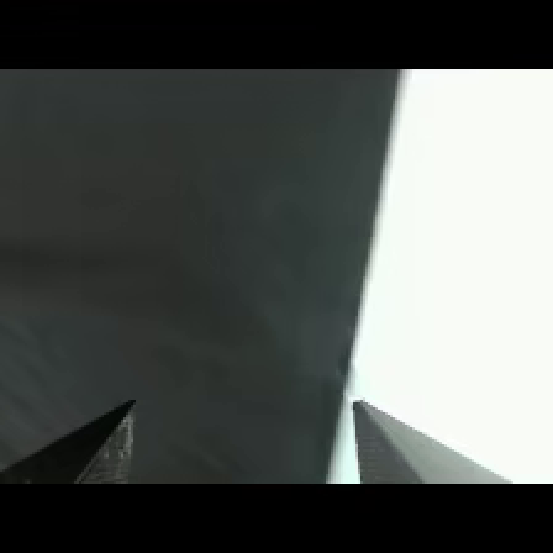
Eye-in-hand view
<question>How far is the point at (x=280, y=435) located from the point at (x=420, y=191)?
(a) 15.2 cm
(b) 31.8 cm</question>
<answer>(a)</answer>
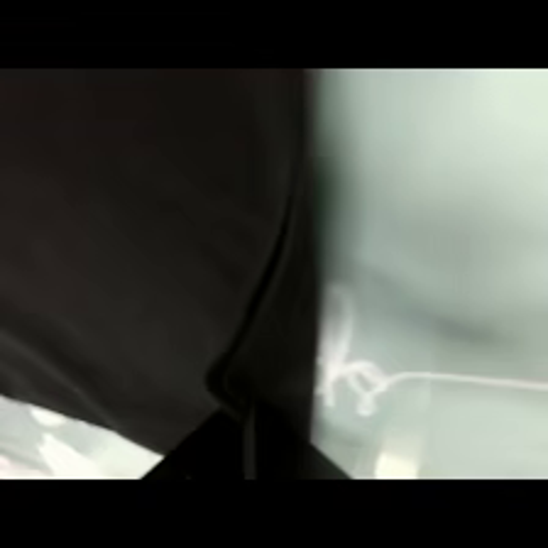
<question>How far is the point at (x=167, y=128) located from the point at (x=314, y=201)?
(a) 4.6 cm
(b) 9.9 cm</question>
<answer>(a)</answer>
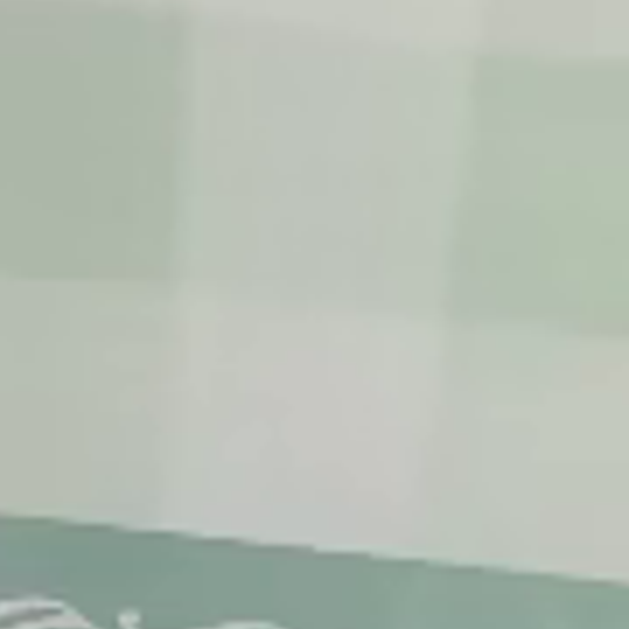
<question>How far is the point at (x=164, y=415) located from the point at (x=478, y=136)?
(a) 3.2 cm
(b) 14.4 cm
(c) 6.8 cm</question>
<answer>(c)</answer>
